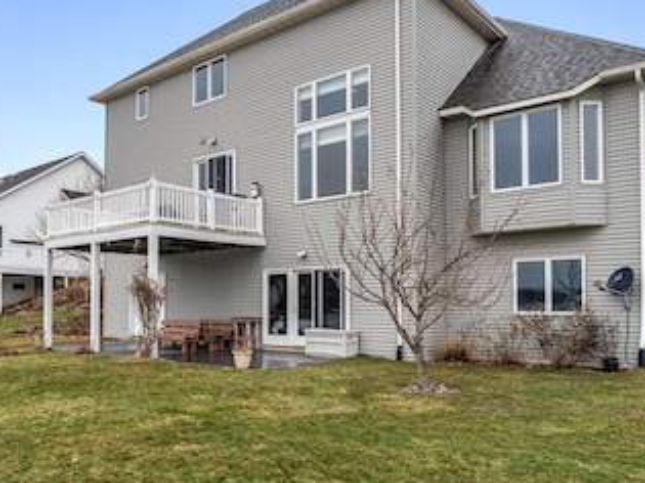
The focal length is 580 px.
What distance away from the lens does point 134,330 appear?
18.5m

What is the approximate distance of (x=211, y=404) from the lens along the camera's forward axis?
763 centimetres

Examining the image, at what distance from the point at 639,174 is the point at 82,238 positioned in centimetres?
1297

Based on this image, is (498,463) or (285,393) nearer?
(498,463)

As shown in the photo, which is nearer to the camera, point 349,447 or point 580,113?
point 349,447

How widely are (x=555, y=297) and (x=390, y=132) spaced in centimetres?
525

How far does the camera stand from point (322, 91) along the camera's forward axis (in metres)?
15.3

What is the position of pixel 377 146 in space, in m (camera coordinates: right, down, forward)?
(1.25, -2.22, 14.09)

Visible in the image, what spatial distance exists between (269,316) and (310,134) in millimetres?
4940

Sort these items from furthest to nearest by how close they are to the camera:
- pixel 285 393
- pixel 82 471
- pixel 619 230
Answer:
pixel 619 230 → pixel 285 393 → pixel 82 471

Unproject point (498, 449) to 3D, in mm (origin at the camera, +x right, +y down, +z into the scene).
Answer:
(1776, 2133, 5891)

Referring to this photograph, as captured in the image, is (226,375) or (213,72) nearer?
(226,375)

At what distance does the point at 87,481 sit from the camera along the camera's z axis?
470cm

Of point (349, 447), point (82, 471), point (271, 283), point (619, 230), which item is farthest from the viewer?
point (271, 283)

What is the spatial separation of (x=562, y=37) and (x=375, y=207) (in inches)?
246

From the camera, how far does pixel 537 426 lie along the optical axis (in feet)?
22.6

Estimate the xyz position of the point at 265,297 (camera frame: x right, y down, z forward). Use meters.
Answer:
(-1.62, 1.56, 15.63)

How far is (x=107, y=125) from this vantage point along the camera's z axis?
20283 mm

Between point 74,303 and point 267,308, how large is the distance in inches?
621

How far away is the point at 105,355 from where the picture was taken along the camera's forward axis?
1320 centimetres

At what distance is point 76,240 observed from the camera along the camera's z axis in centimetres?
1490

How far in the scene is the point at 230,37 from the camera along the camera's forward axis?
16494 mm

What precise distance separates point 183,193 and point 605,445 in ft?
35.0
